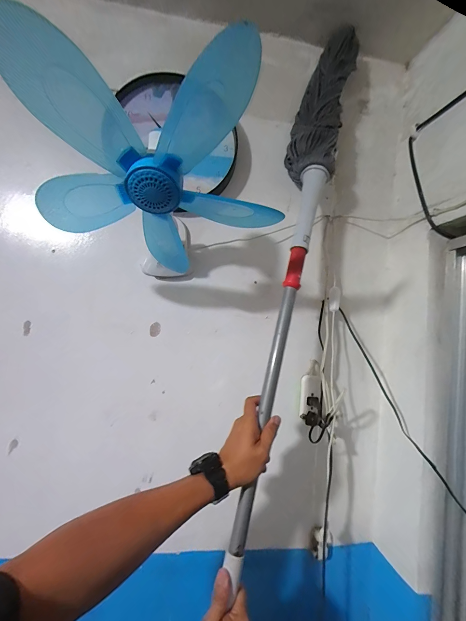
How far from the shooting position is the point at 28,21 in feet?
0.76

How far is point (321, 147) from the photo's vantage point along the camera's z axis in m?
0.58

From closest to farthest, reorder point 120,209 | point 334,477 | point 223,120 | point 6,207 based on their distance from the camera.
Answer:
point 223,120 < point 120,209 < point 6,207 < point 334,477

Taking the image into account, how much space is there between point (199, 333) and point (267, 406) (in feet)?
0.79

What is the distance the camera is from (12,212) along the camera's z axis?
59.5cm

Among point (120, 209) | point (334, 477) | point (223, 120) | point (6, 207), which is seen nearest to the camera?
point (223, 120)

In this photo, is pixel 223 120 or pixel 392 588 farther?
pixel 392 588

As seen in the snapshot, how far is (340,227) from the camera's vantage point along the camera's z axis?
0.69m

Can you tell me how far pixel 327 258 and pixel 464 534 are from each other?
2.071 ft

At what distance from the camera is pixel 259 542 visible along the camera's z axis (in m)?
0.61

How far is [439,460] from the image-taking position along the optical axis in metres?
0.56

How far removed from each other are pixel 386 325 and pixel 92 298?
695 millimetres

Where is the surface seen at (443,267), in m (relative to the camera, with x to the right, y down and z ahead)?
(0.442, -0.091, 0.583)

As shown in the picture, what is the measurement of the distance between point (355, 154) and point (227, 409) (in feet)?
2.32

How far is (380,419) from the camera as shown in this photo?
0.68m

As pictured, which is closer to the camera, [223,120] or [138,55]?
[223,120]

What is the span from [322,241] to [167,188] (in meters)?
0.45

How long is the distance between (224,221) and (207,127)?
0.14 meters

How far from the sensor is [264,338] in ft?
2.16

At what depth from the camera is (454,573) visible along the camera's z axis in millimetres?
545

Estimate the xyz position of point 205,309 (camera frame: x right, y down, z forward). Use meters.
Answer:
(-0.064, -0.002, 0.646)

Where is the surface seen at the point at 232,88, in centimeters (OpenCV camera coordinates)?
(0.0, -22.7, 28.4)

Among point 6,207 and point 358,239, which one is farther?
point 358,239
